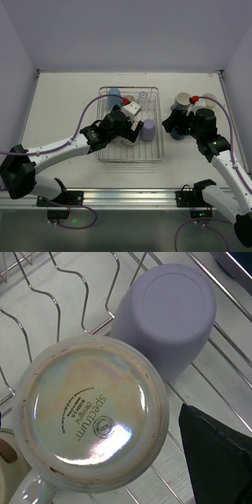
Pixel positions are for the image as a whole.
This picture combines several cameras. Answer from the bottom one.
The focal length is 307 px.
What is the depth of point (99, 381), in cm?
16.8
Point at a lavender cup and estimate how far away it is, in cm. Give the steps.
Location: (167, 315)
Opposite edges: (132, 285), (204, 344)
Apparent size = √((204 − 132)² + (344 − 285)²) = 93 px
Physical size ≈ 5.9 cm
Distance from the camera = focal length × physical size ÷ apparent size = 307 × 5.9 ÷ 93 = 19.5 cm
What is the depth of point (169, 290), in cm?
18.6
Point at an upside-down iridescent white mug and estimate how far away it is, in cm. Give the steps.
Location: (91, 413)
Opposite edges: (88, 492), (93, 336)
Apparent size = √((93 − 88)² + (492 − 336)²) = 156 px
Physical size ≈ 8.4 cm
Distance from the camera = focal length × physical size ÷ apparent size = 307 × 8.4 ÷ 156 = 16.5 cm
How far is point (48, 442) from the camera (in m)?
0.16
